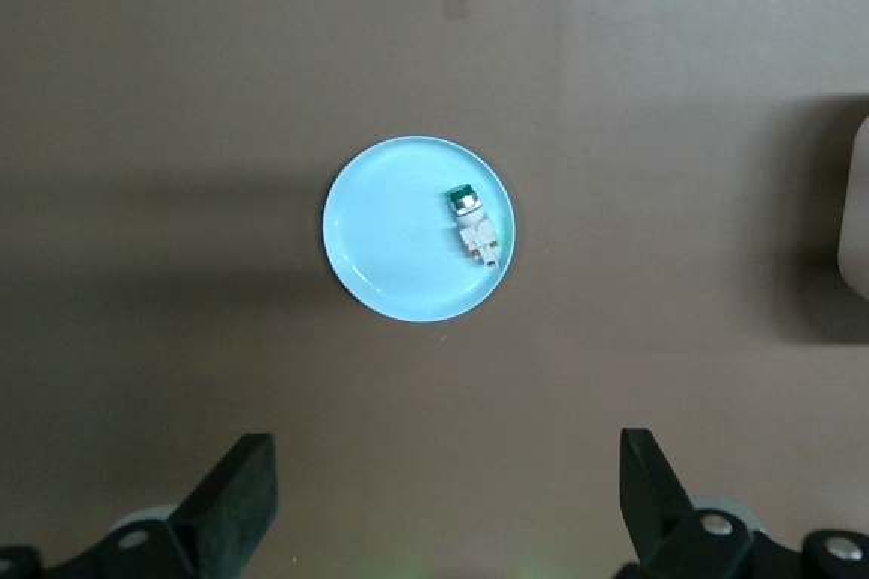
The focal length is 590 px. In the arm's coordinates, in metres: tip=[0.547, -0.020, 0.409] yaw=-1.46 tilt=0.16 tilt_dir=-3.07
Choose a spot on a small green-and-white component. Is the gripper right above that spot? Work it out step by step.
Small green-and-white component: at (474, 220)
Spot straight below the gripper: (479, 184)
Error right in the image ≈ -0.005 m
Error up in the image ≈ -0.031 m
Image right, in the arm's axes = (cos(yaw), sin(yaw)) = (cos(-1.46), sin(-1.46)) = (0.111, -0.994)
Image up, in the arm's axes = (-sin(yaw), cos(yaw)) = (0.994, 0.111)
Move = error right · image right + error up · image up = -0.005 · (0.111, -0.994) + (-0.031) · (0.994, 0.111) = (-0.031, 0.002) m
New position = tip + move = (0.547, -0.020) + (-0.031, 0.002) = (0.516, -0.018) m
Distance to move = √((-0.031)² + 0.002²) = 0.031 m
Lined up (within 0.02 m)? 0.031 ≥ 0.02, so no
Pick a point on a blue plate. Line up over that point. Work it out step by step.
Blue plate: at (385, 240)
Spot straight below the gripper: (479, 184)
Error right in the image ≈ -0.094 m
Error up in the image ≈ -0.055 m
Image right, in the arm's axes = (cos(yaw), sin(yaw)) = (cos(-1.46), sin(-1.46)) = (0.111, -0.994)
Image up, in the arm's axes = (-sin(yaw), cos(yaw)) = (0.994, 0.111)
Move = error right · image right + error up · image up = -0.094 · (0.111, -0.994) + (-0.055) · (0.994, 0.111) = (-0.065, 0.087) m
New position = tip + move = (0.547, -0.020) + (-0.065, 0.087) = (0.482, 0.067) m
Distance to move = √((-0.065)² + 0.087²) = 0.109 m
Lined up already (within 0.02 m)? 0.109 ≥ 0.02, so no
